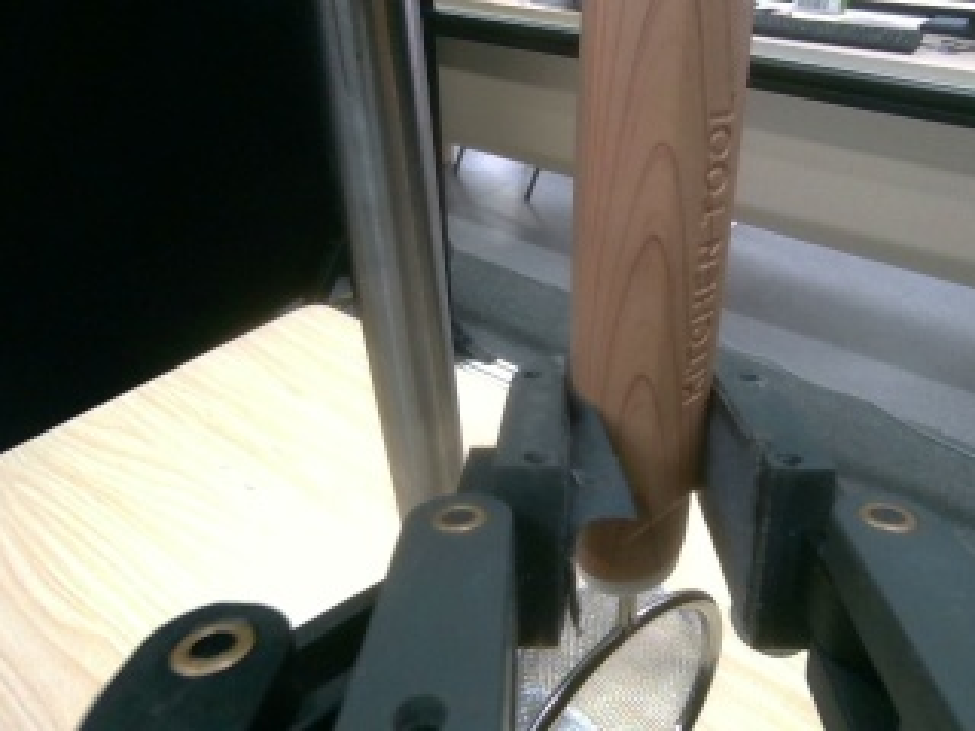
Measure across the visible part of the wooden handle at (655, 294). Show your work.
Real size ≈ 2.0 cm
Endpoints: (573, 290), (719, 298)
Size in the image = √((719 - 573)² + (298 - 290)²) = 146 px
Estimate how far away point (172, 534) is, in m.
0.449
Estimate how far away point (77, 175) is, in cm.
80.2
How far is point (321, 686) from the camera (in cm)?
6.4
